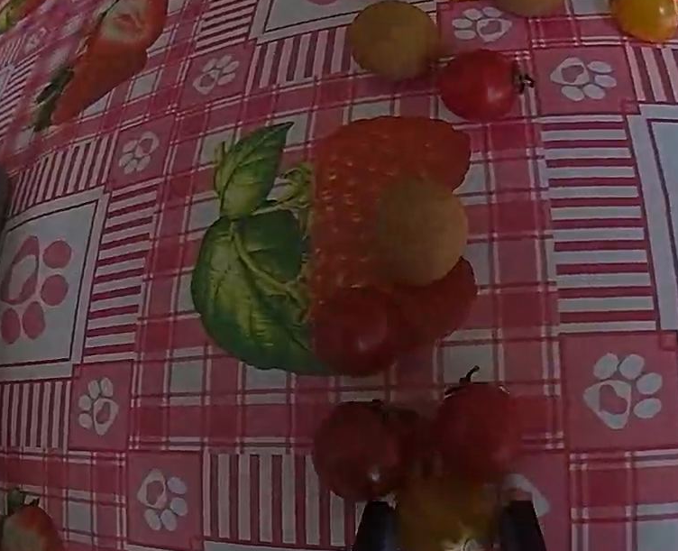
The spot at (294, 57) has a depth from the camera of 19.0 centimetres.
The spot at (57, 395) has a depth from the camera of 17.7 centimetres.
The spot at (107, 169) has a depth from the camera of 20.6 centimetres.
The spot at (258, 491) has a depth from the camera of 13.9 centimetres.
The spot at (607, 224) has a depth from the camera of 13.1 centimetres.
